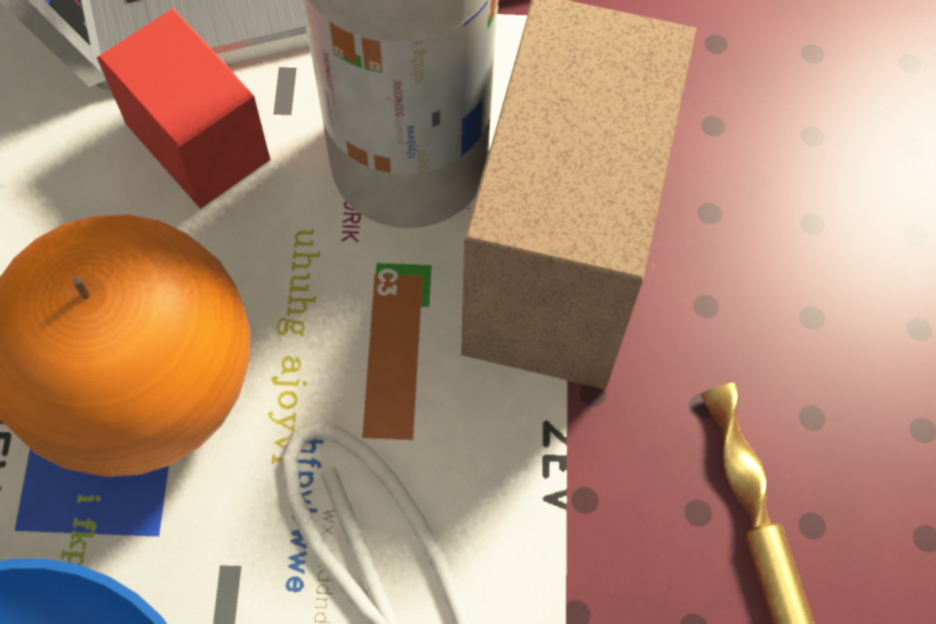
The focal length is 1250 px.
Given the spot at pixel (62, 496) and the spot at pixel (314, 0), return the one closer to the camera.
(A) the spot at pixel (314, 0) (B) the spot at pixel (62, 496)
A
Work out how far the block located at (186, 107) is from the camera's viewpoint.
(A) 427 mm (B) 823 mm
A
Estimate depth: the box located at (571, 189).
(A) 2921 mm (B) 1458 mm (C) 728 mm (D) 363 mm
D
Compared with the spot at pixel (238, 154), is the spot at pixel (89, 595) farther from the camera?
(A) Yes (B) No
B
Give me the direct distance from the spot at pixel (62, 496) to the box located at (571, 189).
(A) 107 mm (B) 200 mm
B
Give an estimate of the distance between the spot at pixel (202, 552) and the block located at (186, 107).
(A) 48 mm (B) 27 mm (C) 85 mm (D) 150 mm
D
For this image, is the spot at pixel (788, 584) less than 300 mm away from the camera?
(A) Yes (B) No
B
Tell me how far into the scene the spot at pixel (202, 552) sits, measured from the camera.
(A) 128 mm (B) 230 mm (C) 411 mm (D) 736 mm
C
